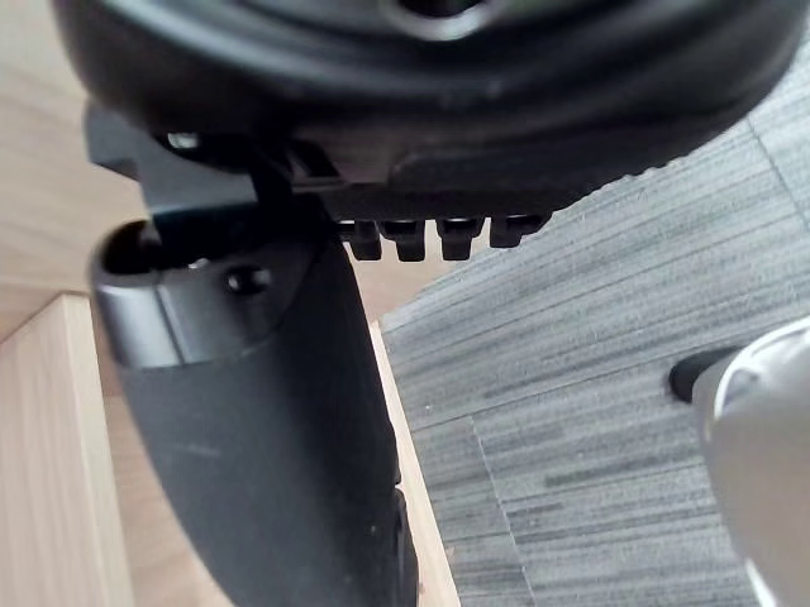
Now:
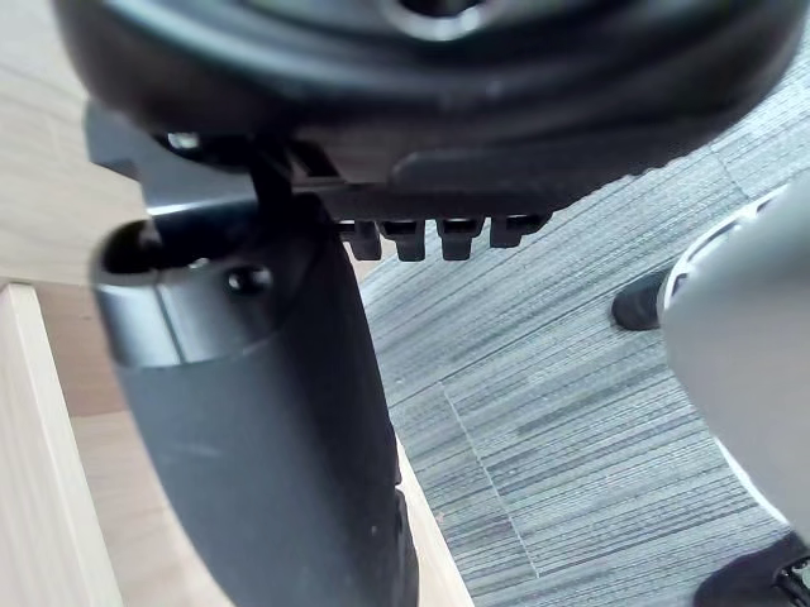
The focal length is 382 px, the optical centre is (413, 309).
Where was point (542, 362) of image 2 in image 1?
[582, 416]
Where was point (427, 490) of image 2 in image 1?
[440, 521]
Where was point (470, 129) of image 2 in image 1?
on the gripper
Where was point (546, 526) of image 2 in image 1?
[560, 584]
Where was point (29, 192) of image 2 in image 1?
[99, 216]
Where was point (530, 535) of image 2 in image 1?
[542, 589]
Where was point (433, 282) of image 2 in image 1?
[477, 313]
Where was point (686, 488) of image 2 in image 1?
[718, 576]
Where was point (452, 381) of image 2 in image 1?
[483, 417]
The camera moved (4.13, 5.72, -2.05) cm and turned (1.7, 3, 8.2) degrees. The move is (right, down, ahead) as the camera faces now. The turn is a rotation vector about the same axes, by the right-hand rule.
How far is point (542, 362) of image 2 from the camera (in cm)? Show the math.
In image 1: (582, 416)
Lens distortion: small
With the camera's turn undone = (582, 416) rotated by (-1.7, -3, -8.2) degrees = (574, 402)
Disparity in y = 402 - 362 = 40 px
Pixels from centre = 402 - 309 = 93 px
Depth = (focal length * move down - pixels from centre * move ahead) / disparity = (382 * 5.72 - 93 * (-2.05)) / 40 = (2185.04 - (-190.65)) / 40 = 2375.69 / 40 = 59.4 cm
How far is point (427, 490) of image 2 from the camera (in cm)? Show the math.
In image 1: (440, 521)
Lens distortion: small
With the camera's turn undone = (440, 521) rotated by (-1.7, -3, -8.2) degrees = (451, 530)
Disparity in y = 530 - 490 = 40 px
Pixels from centre = 530 - 309 = 221 px
Depth = (focal length * move down - pixels from centre * move ahead) / disparity = (382 * 5.72 - 221 * (-2.05)) / 40 = (2185.04 - (-453.05)) / 40 = 2638.09 / 40 = 66.0 cm
